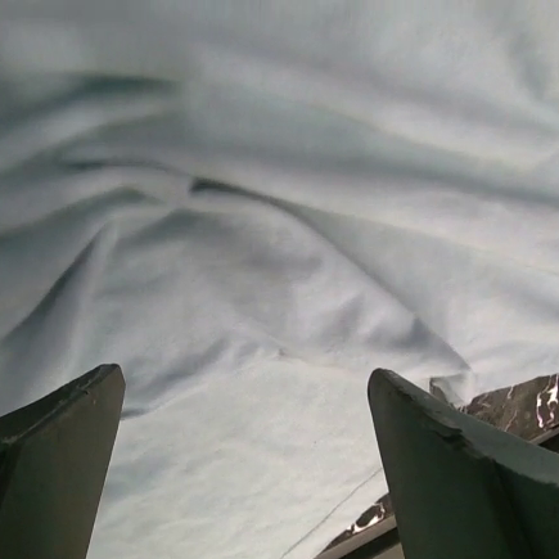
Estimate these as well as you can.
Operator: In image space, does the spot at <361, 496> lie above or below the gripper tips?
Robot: In the picture, the spot at <361, 496> is below the gripper tips.
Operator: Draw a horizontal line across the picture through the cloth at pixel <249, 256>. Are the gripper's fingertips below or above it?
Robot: The gripper's fingertips appear below the cloth at pixel <249, 256> in the picture.
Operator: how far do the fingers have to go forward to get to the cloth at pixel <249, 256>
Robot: Estimated 5.5 cm.
